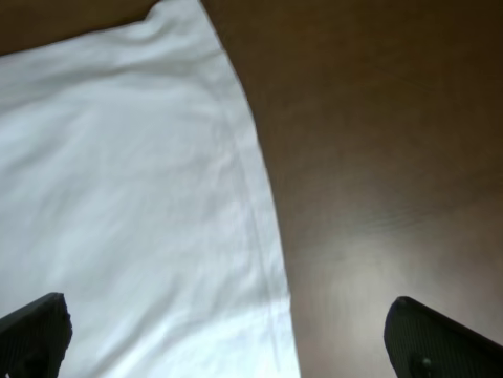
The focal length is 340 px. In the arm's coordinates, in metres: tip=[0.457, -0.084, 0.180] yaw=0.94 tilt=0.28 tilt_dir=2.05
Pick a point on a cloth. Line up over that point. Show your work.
Cloth: at (82, 188)
Where the gripper would land: (199, 190)
Error right in the image ≈ -0.093 m
Error up in the image ≈ 0.003 m
Image right, in the arm's axes = (cos(yaw), sin(yaw)) = (cos(0.94), sin(0.94)) = (0.590, 0.808)
Image up, in the arm's axes = (-sin(yaw), cos(yaw)) = (-0.808, 0.590)
Move = error right × image right + error up × image up = -0.093 × (0.590, 0.808) + 0.003 × (-0.808, 0.590) = (-0.057, -0.073) m
Target = tip + move = (0.457, -0.084) + (-0.057, -0.073) = (0.400, -0.157) m
Distance to move = √((-0.057)² + (-0.073)²) = 0.093 m
Lined up already (within 0.02 m)? 0.093 ≥ 0.02, so no
